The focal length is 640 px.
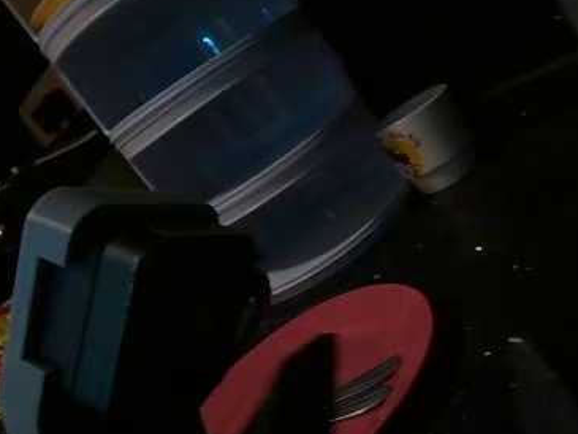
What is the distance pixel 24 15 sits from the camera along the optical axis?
2.089 feet

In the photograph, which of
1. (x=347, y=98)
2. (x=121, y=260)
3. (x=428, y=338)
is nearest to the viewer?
(x=121, y=260)

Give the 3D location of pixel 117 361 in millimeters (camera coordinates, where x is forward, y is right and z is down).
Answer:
(138, -36, 31)

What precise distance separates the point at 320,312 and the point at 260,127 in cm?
19.8

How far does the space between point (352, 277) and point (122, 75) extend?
0.911ft

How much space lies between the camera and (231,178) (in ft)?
2.019

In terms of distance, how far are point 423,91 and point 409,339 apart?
0.368 m

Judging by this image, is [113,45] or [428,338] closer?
[428,338]

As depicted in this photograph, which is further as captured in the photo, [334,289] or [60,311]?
[334,289]

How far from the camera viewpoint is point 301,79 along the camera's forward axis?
626 mm

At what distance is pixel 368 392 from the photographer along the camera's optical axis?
1.186ft

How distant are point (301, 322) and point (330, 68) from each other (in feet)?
0.917

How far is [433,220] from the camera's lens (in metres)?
0.573

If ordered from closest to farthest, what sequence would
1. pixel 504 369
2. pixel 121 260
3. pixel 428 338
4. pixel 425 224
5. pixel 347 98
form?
pixel 504 369 → pixel 121 260 → pixel 428 338 → pixel 425 224 → pixel 347 98

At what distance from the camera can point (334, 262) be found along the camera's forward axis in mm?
620

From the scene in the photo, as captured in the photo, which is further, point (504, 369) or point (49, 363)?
point (49, 363)

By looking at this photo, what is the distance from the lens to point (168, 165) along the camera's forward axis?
0.624m

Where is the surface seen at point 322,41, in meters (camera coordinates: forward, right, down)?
(0.664, 0.036, -0.179)

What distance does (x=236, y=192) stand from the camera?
0.609 m

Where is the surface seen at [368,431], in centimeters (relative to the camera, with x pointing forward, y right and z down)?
(31.6, 4.0, 11.0)

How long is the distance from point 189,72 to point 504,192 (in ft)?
0.988

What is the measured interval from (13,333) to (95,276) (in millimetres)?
27

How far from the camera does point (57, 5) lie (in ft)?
1.983
